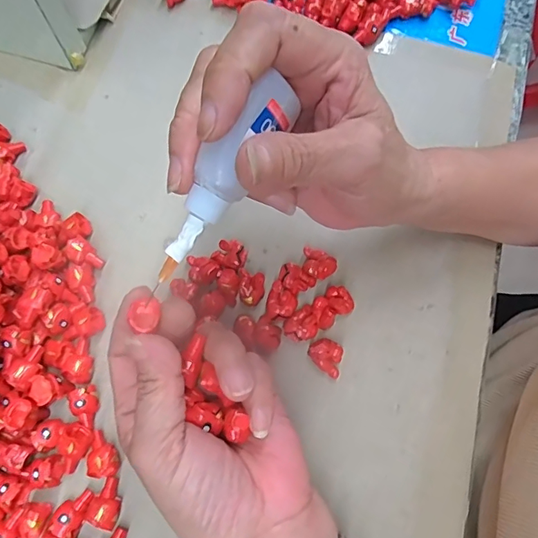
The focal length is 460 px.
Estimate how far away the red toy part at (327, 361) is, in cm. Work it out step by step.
Edge pixels: (308, 349), (339, 373)
True span ~ 2.4 cm
Span in the image = sqrt((339 - 308)**2 + (373 - 349)**2) = 39 px
Distance from the camera = focal length * true span / span in the image = 460 * 2.4 / 39 = 28.3 cm
